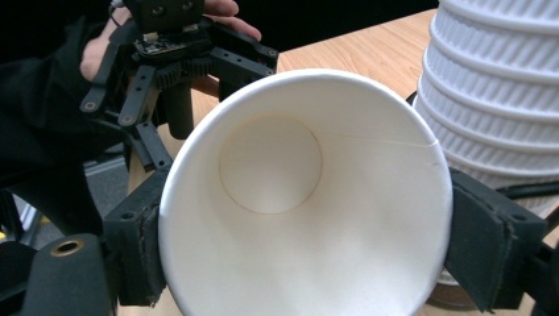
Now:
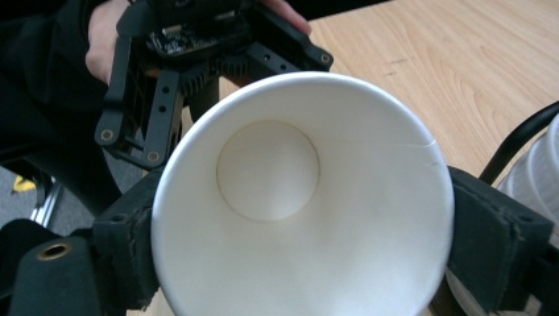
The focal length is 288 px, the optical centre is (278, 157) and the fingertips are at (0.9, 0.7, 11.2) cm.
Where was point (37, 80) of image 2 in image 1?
[34, 109]
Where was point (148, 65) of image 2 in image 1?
[130, 71]
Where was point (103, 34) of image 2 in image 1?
[95, 51]
